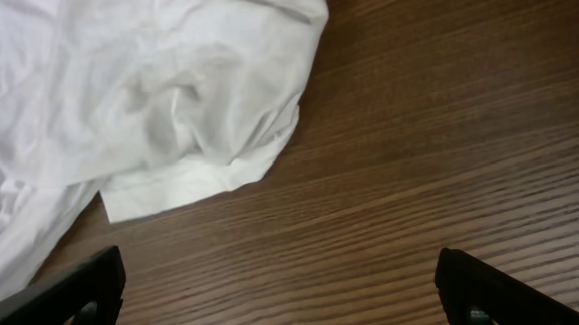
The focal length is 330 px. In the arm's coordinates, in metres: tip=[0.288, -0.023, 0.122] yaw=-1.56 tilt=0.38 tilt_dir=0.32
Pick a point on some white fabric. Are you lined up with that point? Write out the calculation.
White fabric: at (141, 60)
Going straight down, the gripper lands at: (310, 180)
Error right in the picture ≈ -0.120 m
Error up in the picture ≈ 0.083 m
Picture right, in the arm's axes = (cos(yaw), sin(yaw)) = (cos(-1.56), sin(-1.56)) = (0.011, -1.000)
Picture up, in the arm's axes = (-sin(yaw), cos(yaw)) = (1.000, 0.011)
Move = error right · picture right + error up · picture up = -0.120 · (0.011, -1.000) + 0.083 · (1.000, 0.011) = (0.082, 0.121) m
New position = tip + move = (0.288, -0.023) + (0.082, 0.121) = (0.370, 0.098) m
Distance to move = √(0.082² + 0.121²) = 0.146 m
Lined up (within 0.02 m)? 0.146 ≥ 0.02, so no
